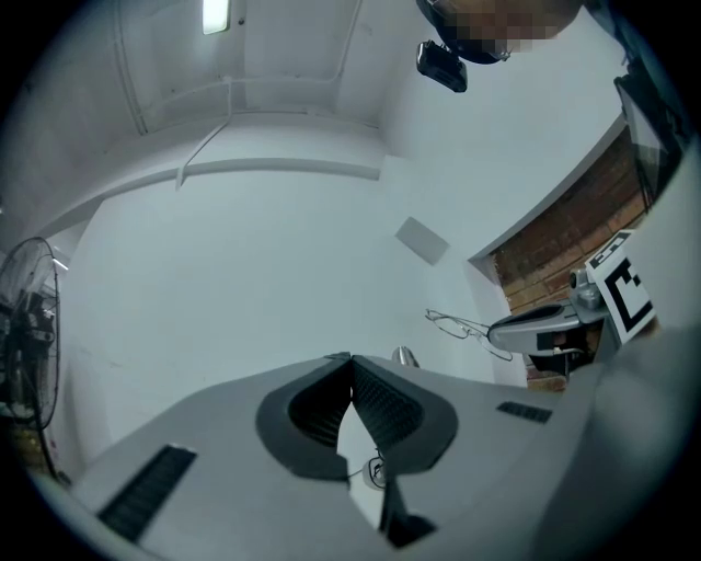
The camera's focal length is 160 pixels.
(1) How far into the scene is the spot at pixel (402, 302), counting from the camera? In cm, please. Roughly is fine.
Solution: About 61 cm
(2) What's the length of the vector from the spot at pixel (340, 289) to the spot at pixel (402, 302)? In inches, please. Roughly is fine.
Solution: About 10 in
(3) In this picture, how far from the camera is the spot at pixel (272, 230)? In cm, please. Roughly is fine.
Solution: About 62 cm
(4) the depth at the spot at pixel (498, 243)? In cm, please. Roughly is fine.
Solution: About 50 cm
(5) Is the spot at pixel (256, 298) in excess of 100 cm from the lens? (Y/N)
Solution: N
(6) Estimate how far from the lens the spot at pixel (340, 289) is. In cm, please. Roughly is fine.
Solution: About 58 cm
